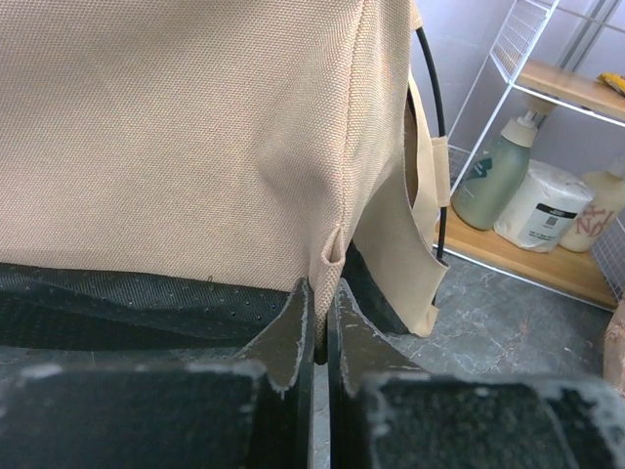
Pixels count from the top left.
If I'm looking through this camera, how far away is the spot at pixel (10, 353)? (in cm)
Somewhere near 33.7 cm.
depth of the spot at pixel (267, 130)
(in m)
It's roughly 0.139 m from the lens.
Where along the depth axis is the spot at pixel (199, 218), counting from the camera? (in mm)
Close to 155 mm.
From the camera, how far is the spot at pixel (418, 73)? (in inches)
24.9 in.
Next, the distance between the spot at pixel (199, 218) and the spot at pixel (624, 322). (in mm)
They're about 485 mm apart.
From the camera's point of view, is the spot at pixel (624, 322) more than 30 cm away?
yep
